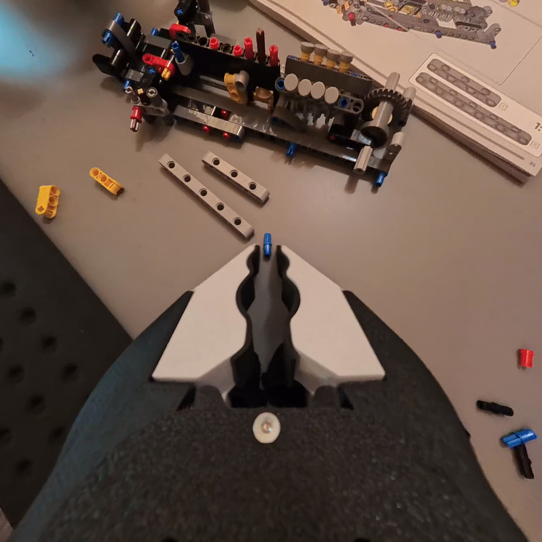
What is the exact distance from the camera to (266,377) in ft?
0.467

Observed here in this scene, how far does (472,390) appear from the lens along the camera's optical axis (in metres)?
0.136

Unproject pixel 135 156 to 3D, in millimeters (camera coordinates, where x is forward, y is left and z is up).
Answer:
(171, 102, 86)

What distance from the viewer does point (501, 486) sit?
0.417 ft

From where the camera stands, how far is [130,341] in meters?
0.145

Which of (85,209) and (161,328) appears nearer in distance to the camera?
(161,328)

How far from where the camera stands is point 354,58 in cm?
17.2

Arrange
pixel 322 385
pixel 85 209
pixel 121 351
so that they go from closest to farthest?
1. pixel 322 385
2. pixel 121 351
3. pixel 85 209

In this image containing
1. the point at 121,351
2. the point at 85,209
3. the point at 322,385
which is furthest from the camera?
the point at 85,209

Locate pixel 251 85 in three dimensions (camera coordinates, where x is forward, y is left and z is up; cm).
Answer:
(15.7, 1.4, 12.8)

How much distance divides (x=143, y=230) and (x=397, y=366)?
0.555 ft

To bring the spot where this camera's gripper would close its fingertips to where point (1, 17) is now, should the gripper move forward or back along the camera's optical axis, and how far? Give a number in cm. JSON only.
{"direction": "forward", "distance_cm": 4.5}

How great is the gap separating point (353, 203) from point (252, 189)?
71mm

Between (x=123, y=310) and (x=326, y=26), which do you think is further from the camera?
(x=326, y=26)

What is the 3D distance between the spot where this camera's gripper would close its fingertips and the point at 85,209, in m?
0.139

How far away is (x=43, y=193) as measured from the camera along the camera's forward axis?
16.1cm

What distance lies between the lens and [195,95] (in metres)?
0.166

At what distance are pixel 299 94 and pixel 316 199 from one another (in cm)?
6.2

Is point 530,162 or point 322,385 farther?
point 530,162

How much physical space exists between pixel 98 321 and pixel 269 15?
0.265 metres

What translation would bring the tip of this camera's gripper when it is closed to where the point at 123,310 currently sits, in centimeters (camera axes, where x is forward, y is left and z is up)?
(0.1, 9.9, -4.2)

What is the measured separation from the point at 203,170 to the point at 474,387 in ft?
0.739

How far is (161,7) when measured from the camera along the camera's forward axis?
0.191 m

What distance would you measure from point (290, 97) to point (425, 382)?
171 millimetres

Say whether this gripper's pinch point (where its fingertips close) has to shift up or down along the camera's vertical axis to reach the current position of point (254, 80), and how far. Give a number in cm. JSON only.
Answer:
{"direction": "up", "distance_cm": 11.2}

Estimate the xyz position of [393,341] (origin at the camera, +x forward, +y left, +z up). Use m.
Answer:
(0.074, -0.040, -0.023)

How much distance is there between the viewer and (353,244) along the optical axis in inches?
6.04
